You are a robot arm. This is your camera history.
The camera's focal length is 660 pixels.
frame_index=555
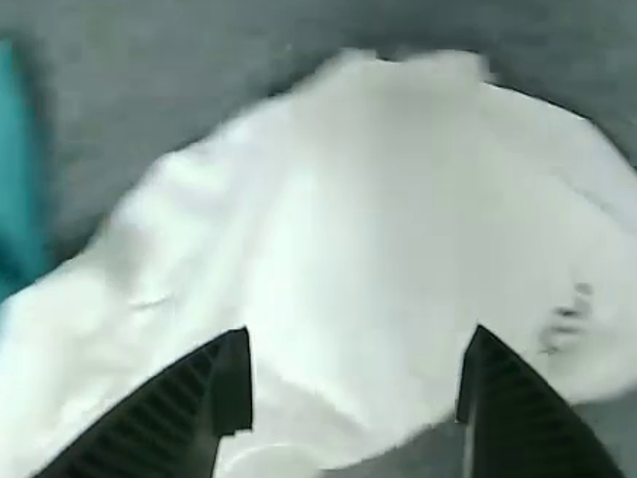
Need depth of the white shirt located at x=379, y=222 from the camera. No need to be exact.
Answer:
242 millimeters
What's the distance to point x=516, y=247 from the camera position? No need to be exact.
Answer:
249 millimeters
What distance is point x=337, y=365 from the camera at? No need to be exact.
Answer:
244 millimeters
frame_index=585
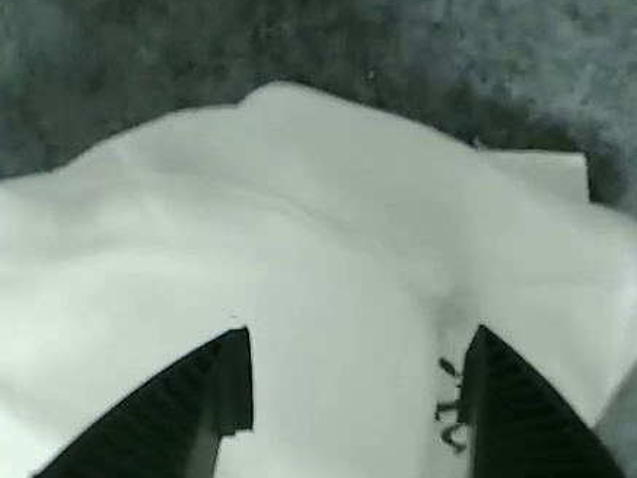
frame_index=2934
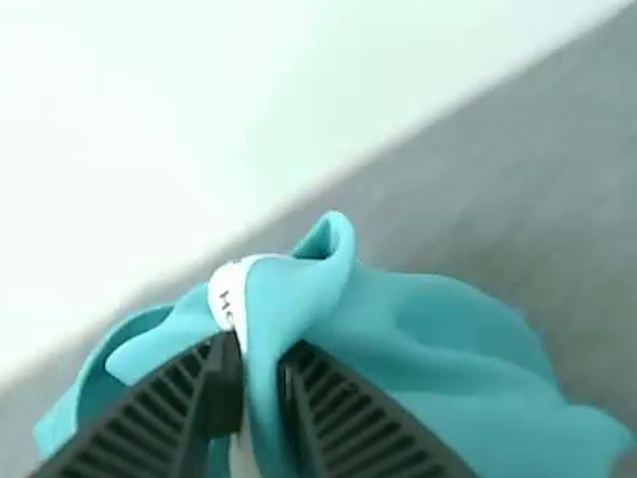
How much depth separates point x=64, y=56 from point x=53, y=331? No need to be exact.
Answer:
121 millimeters
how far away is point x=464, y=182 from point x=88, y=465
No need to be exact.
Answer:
393 millimeters
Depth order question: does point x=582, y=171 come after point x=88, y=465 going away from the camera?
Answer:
yes
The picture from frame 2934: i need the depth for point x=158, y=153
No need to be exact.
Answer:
431 millimeters
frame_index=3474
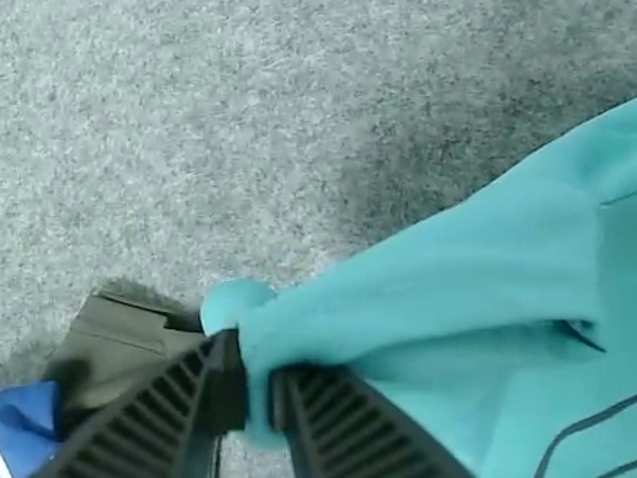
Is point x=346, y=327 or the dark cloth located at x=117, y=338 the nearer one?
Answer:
point x=346, y=327
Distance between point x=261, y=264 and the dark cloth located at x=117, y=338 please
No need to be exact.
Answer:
72 millimeters
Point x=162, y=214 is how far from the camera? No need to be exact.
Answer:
302 millimeters
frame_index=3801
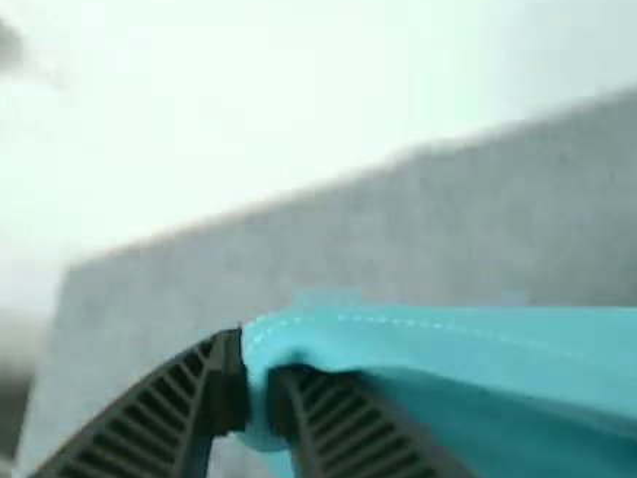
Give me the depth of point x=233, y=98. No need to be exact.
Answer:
517 millimeters
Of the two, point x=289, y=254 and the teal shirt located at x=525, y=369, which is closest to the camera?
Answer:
the teal shirt located at x=525, y=369
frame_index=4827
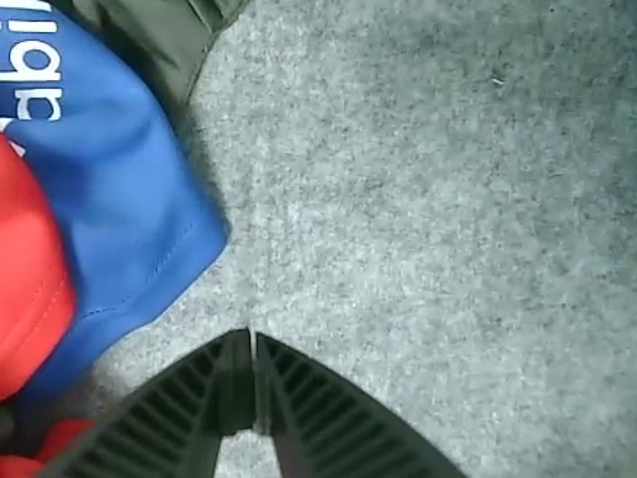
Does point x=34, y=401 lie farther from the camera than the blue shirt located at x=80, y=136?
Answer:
yes
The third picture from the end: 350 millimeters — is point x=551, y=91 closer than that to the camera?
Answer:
yes
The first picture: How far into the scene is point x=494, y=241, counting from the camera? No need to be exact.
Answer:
248 millimeters
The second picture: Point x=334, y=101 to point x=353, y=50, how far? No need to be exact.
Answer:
12 millimeters
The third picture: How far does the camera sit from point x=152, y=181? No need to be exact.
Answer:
443 millimeters
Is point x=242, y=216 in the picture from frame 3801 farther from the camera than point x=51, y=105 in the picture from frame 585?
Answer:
yes
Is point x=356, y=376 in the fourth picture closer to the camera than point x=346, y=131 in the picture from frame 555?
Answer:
yes
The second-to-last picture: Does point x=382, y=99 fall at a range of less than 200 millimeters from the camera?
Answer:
no
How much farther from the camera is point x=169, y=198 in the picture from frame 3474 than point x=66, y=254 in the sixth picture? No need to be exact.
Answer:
108 millimeters
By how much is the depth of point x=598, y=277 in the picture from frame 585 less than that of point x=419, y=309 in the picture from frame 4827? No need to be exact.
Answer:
91 millimeters
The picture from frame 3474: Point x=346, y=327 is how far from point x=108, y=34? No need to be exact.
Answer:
254 millimeters
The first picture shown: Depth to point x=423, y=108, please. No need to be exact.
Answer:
246 millimeters
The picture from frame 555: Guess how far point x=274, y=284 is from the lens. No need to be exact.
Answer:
241 millimeters
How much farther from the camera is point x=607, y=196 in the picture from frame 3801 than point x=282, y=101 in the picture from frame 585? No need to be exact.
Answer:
309 millimeters
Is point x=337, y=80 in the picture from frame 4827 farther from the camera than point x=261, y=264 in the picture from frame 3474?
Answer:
no
